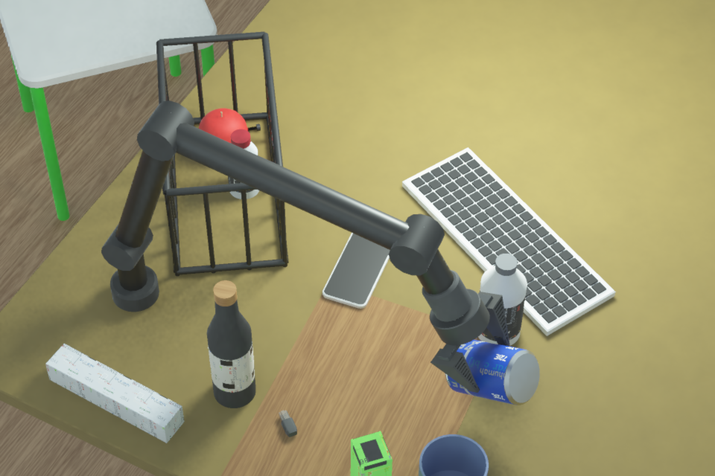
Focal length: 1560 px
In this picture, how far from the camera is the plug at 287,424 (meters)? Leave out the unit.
2.15
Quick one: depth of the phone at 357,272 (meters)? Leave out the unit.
2.33
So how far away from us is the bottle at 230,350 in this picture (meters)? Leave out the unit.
2.08
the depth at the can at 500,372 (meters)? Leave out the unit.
2.04
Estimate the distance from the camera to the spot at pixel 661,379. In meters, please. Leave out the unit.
2.22
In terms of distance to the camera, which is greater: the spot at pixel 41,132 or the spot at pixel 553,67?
spot at pixel 41,132
